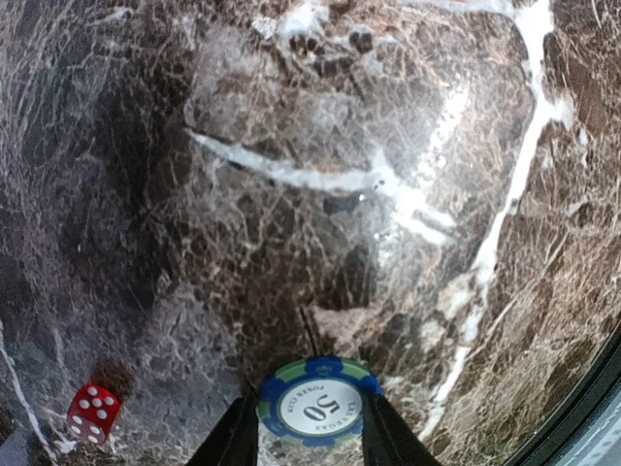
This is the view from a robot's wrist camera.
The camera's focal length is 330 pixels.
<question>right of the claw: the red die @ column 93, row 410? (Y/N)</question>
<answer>N</answer>
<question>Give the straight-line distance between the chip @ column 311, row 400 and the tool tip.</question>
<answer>That's about 0.4 cm.</answer>
